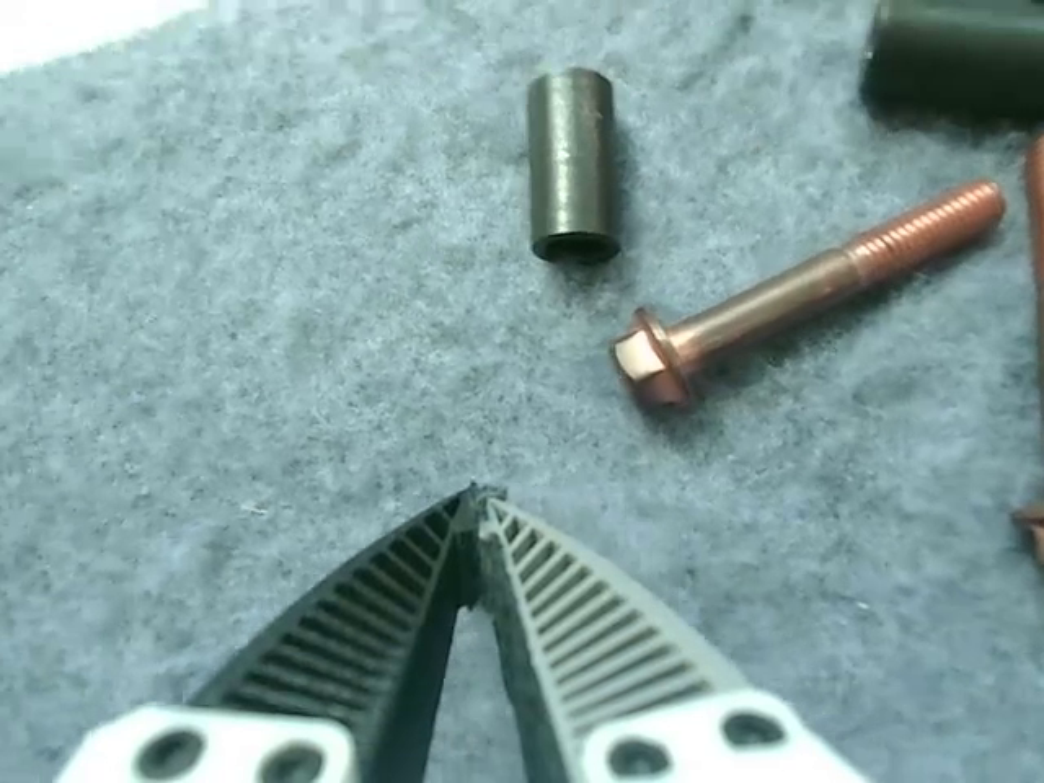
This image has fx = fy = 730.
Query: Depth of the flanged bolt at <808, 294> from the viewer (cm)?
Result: The depth is 13.2 cm.
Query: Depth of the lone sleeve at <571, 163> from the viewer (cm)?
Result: The depth is 13.9 cm.
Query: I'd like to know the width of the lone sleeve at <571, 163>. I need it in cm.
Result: That'd be about 1.7 cm.
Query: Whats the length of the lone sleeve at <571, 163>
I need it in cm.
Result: It's 3.6 cm long.
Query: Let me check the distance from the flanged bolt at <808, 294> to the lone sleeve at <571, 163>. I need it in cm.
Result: Straight line: 4.9 cm.
